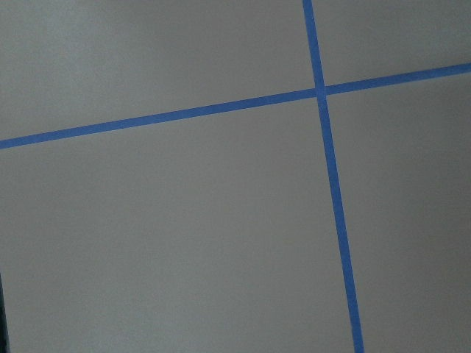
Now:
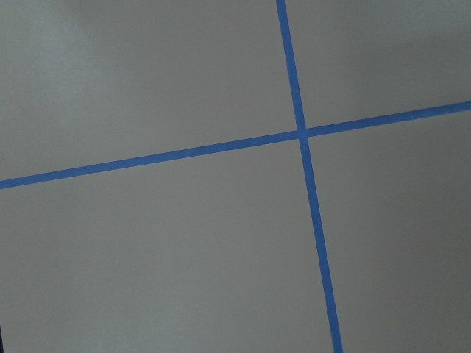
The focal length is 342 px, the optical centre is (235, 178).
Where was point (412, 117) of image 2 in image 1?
[435, 75]
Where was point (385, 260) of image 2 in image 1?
[406, 224]
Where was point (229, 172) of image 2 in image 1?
[244, 131]
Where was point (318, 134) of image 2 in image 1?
[336, 93]
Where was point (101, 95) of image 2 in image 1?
[111, 51]
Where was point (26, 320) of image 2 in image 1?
[29, 284]
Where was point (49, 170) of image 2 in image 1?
[56, 129]
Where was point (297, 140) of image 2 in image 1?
[315, 99]
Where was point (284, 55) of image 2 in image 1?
[303, 10]
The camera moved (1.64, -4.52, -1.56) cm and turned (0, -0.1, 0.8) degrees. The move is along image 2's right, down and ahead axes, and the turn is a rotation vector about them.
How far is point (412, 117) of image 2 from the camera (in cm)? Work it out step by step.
In image 1: (435, 75)
Lens distortion: small
Corrected for the turn = (435, 75) rotated by (0, 0.1, -0.8) degrees = (434, 72)
Shift in y = 72 - 117 = -45 px
Pixels from centre = 72 - 178 = -106 px
Depth = (focal length * move down - pixels from centre * move ahead) / shift = (342 * (-4.52) - (-106) * (-1.56)) / (-45) = (-1545.84 - 165.36) / (-45) = -1711.2 / (-45) = 38.0 cm
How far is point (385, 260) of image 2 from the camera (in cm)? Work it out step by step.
In image 1: (406, 224)
Lens distortion: small
Corrected for the turn = (406, 224) rotated by (0, 0.1, -0.8) degrees = (407, 222)
Shift in y = 222 - 260 = -38 px
Pixels from centre = 222 - 178 = 44 px
Depth = (focal length * move down - pixels from centre * move ahead) / shift = (342 * (-4.52) - 44 * (-1.56)) / (-38) = (-1545.84 - (-68.64)) / (-38) = -1477.2 / (-38) = 38.9 cm
